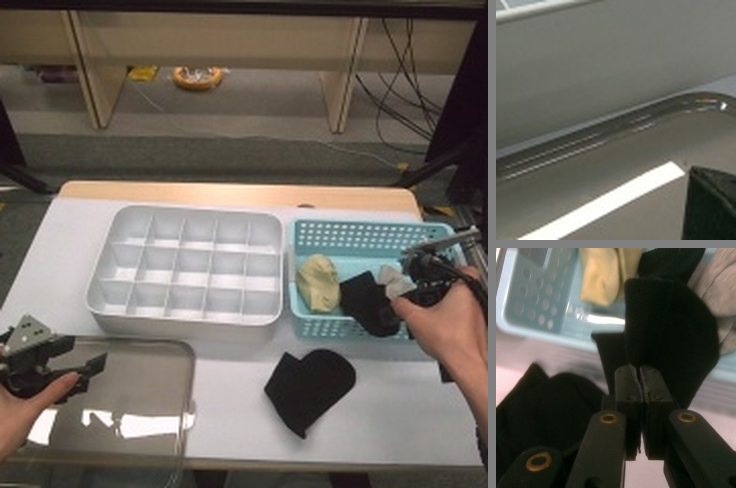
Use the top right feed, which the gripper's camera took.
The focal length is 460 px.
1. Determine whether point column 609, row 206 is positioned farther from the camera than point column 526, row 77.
yes
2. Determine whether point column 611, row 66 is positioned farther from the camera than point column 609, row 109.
no
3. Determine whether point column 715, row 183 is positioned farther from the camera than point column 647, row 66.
no
